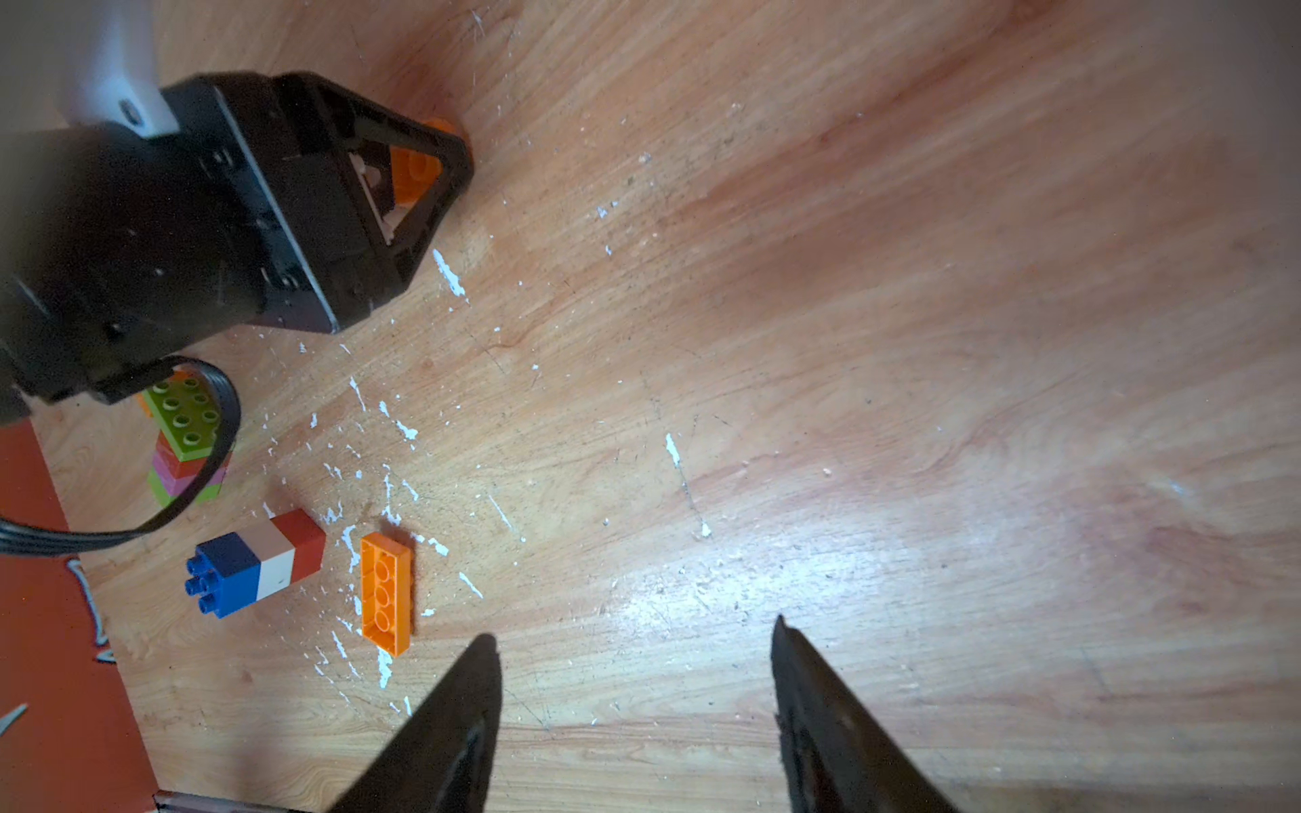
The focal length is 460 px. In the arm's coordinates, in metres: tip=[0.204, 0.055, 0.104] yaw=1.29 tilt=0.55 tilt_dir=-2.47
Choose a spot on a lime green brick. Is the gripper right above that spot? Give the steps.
Lime green brick: pixel (178, 399)
Going straight down, the gripper lands at: (746, 499)
Error right in the image ≈ -0.419 m
Error up in the image ≈ 0.007 m
Image right, in the arm's axes = (cos(yaw), sin(yaw)) = (cos(1.29), sin(1.29)) = (0.277, 0.961)
Image up, in the arm's axes = (-sin(yaw), cos(yaw)) = (-0.961, 0.277)
Move = error right × image right + error up × image up = -0.419 × (0.277, 0.961) + 0.007 × (-0.961, 0.277) = (-0.123, -0.401) m
Target = tip + move = (0.204, 0.055) + (-0.123, -0.401) = (0.081, -0.346) m
Length of the move = √((-0.123)² + (-0.401)²) = 0.419 m
Lined up (within 0.02 m)? 0.419 ≥ 0.02, so no
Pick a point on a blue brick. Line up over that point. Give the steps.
Blue brick: pixel (223, 568)
Going straight down, the gripper lands at: (746, 499)
Error right in the image ≈ -0.291 m
Error up in the image ≈ -0.071 m
Image right, in the arm's axes = (cos(yaw), sin(yaw)) = (cos(1.29), sin(1.29)) = (0.277, 0.961)
Image up, in the arm's axes = (-sin(yaw), cos(yaw)) = (-0.961, 0.277)
Move = error right × image right + error up × image up = -0.291 × (0.277, 0.961) + (-0.071) × (-0.961, 0.277) = (-0.012, -0.299) m
Target = tip + move = (0.204, 0.055) + (-0.012, -0.299) = (0.192, -0.244) m
Length of the move = √((-0.012)² + (-0.299)²) = 0.299 m
Lined up to begin with (within 0.02 m)? 0.299 ≥ 0.02, so no
